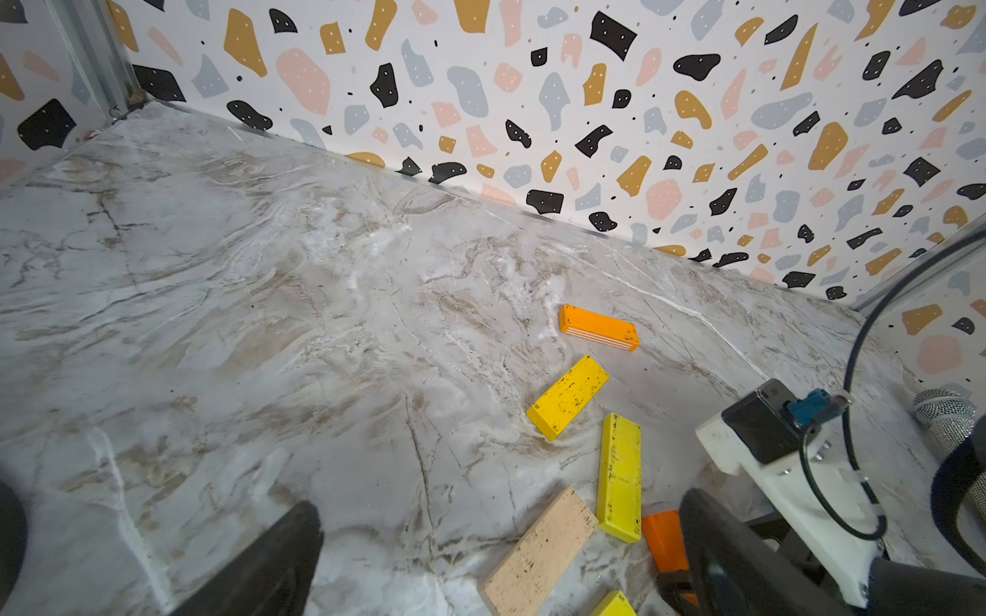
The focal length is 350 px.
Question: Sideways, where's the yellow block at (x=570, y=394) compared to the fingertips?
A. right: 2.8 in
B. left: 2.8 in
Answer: A

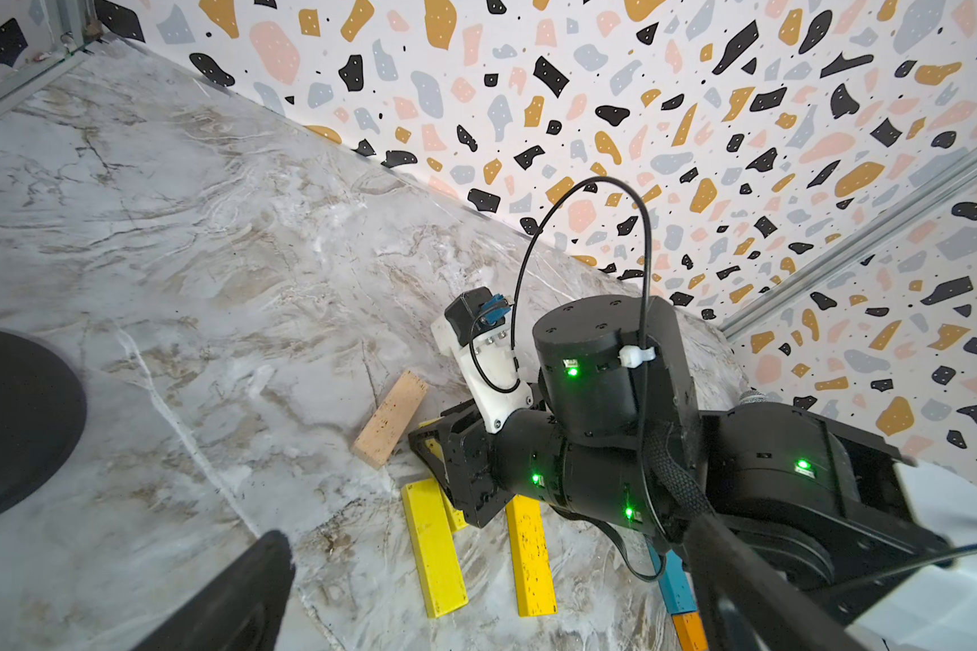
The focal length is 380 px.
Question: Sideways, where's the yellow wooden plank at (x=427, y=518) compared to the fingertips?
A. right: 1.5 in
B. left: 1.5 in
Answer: B

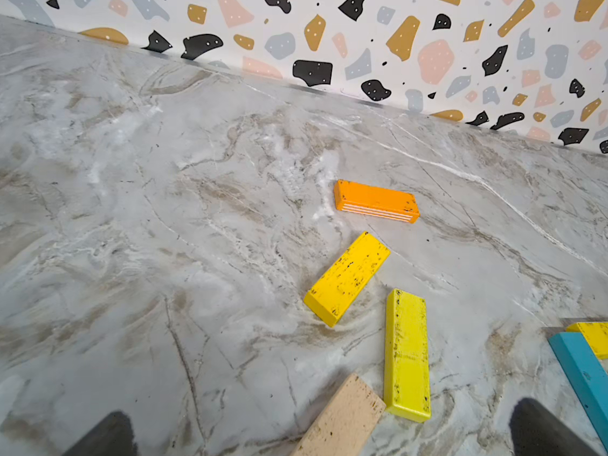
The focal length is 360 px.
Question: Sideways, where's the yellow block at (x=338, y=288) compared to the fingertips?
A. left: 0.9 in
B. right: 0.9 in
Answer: B

